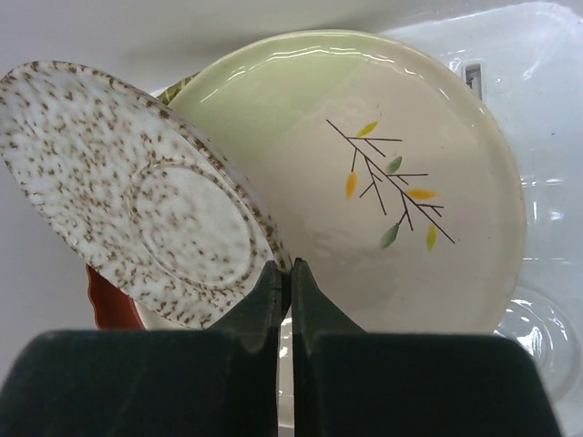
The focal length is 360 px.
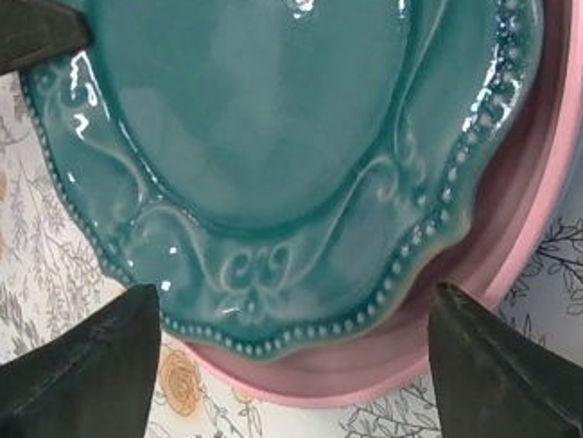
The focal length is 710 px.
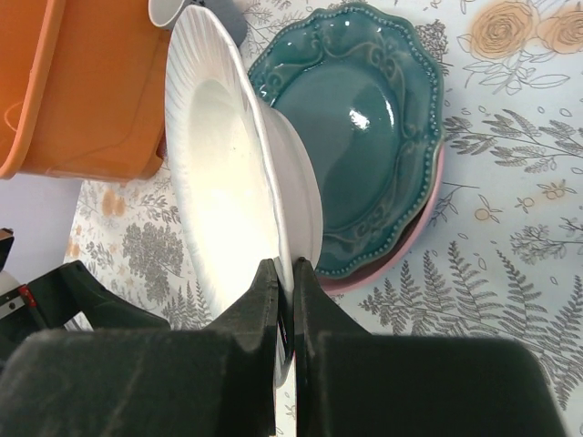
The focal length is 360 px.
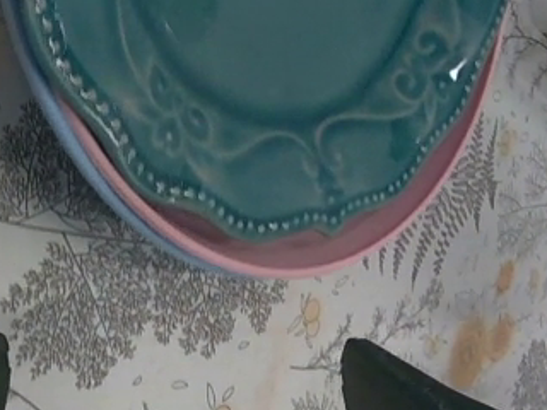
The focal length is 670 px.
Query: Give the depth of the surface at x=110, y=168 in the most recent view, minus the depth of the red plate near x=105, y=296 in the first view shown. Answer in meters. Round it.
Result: -0.05 metres.
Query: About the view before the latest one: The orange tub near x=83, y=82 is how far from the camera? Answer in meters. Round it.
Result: About 0.36 metres.
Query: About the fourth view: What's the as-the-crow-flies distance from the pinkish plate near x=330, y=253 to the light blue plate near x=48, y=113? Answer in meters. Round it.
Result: About 0.11 metres.
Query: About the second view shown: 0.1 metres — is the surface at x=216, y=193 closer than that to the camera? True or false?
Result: False.
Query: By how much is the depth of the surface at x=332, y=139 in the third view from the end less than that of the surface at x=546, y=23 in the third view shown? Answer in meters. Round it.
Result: 0.05 metres.
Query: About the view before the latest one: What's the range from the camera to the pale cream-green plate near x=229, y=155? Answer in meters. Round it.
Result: About 0.22 metres.
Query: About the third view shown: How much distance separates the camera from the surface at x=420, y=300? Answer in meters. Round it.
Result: About 0.26 metres.
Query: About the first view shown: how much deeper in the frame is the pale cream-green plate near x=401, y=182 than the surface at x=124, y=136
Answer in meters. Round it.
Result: About 0.03 metres.
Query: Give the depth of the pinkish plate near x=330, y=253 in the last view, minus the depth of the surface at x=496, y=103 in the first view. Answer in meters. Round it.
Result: 0.04 metres.
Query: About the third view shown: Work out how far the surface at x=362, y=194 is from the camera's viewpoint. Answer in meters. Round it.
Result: About 0.26 metres.
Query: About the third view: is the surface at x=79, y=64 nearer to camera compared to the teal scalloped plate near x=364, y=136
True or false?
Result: False.
